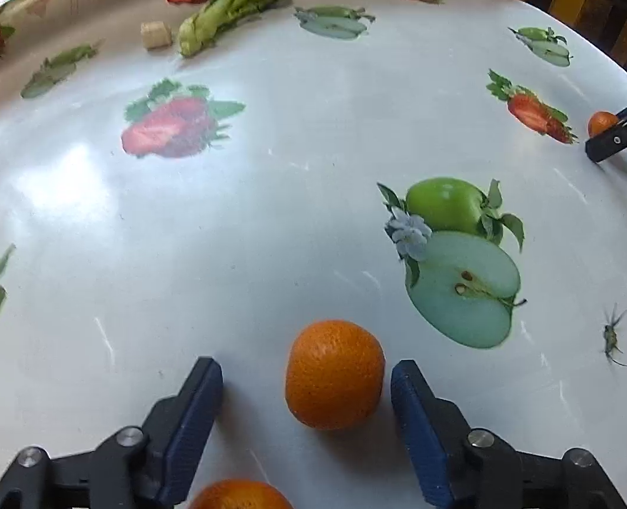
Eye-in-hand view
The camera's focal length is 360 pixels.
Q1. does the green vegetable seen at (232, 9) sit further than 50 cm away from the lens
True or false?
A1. false

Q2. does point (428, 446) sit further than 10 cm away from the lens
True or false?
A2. false

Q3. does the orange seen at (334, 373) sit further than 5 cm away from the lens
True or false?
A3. true

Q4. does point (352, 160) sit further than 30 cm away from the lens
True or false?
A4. false

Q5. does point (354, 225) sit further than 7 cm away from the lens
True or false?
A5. true

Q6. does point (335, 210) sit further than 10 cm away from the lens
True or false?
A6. true

